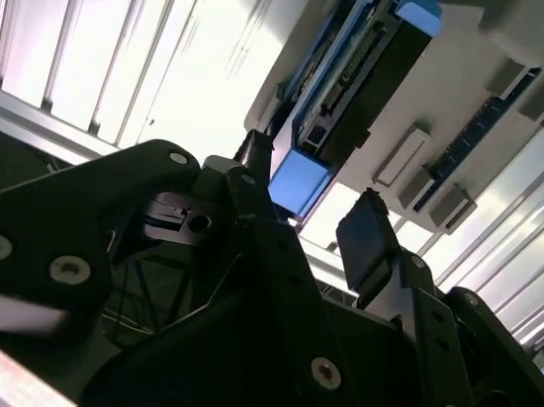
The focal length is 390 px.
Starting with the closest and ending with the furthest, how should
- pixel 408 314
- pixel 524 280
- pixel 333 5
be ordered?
pixel 408 314 → pixel 333 5 → pixel 524 280

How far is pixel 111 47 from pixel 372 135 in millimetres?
215

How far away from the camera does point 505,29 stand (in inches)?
5.93

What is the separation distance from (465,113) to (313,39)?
13.4 centimetres

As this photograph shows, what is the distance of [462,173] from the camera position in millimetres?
331

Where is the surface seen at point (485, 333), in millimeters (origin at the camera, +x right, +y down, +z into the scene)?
(57, 35, 102)

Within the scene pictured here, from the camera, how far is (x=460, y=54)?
0.284 metres

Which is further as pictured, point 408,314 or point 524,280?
point 524,280

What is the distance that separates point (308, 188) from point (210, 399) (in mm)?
122

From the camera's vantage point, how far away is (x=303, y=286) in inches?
3.12

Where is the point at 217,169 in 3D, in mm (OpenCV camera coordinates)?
(-16, -10, 118)

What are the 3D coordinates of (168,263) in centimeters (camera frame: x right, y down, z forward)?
(-36.7, 21.3, 140.9)

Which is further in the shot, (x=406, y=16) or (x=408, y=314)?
(x=406, y=16)

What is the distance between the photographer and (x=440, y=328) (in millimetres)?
88

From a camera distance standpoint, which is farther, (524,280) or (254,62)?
(524,280)

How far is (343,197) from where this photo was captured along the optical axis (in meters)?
0.356

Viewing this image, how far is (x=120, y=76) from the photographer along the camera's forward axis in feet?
1.032

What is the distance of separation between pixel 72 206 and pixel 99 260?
14 mm

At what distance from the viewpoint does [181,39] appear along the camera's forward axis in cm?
29.9

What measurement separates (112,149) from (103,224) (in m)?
0.291

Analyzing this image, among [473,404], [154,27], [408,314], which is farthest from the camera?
[154,27]

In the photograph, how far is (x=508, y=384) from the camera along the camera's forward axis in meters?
0.091

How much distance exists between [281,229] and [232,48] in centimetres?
24.2
